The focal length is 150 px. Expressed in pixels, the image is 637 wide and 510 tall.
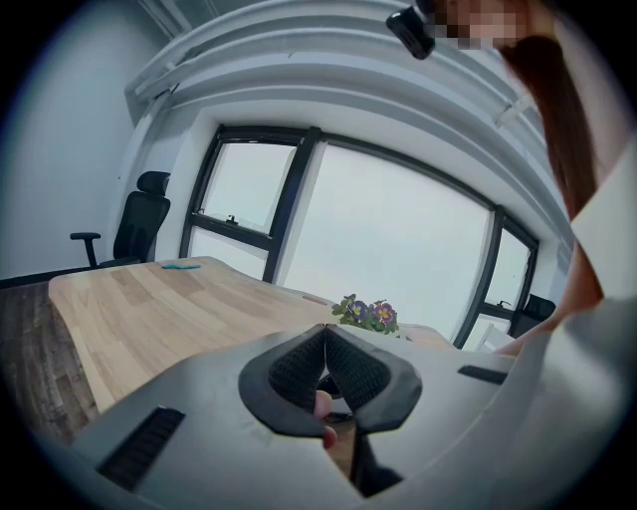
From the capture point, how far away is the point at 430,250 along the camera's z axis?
3.118 ft

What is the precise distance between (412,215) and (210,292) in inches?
47.77

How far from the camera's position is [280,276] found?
1.06 metres

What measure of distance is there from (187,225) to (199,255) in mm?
289

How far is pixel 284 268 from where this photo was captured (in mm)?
1064

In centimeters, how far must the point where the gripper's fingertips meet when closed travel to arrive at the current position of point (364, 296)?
99.6

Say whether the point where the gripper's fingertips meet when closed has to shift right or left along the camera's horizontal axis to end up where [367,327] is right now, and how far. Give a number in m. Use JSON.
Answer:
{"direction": "right", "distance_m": 0.122}

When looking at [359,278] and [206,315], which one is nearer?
[206,315]

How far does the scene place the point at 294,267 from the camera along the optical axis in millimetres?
1074

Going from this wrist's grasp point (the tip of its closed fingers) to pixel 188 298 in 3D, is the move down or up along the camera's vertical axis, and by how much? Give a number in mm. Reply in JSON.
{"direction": "down", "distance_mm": 82}

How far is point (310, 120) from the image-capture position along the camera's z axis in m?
0.81

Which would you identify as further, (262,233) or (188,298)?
(262,233)

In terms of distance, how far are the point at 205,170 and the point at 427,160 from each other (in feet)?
5.76

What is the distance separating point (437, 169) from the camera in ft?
2.79

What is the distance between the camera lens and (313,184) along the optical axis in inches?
39.85

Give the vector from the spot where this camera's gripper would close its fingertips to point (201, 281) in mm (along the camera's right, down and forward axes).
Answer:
(-467, 52, 374)

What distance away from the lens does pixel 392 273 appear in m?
0.99

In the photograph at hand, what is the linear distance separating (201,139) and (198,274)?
119.4 cm

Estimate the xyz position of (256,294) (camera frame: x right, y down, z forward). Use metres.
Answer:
(-0.255, 0.159, 0.555)

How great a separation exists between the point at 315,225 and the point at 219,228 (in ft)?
2.51

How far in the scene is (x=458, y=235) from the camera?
0.91 m

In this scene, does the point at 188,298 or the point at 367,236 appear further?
the point at 367,236

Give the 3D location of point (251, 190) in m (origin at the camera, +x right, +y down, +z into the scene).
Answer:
(-0.537, -0.487, 1.047)

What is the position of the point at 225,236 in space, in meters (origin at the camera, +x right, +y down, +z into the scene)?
(-0.751, -0.137, 1.061)

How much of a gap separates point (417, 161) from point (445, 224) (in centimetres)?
50.2
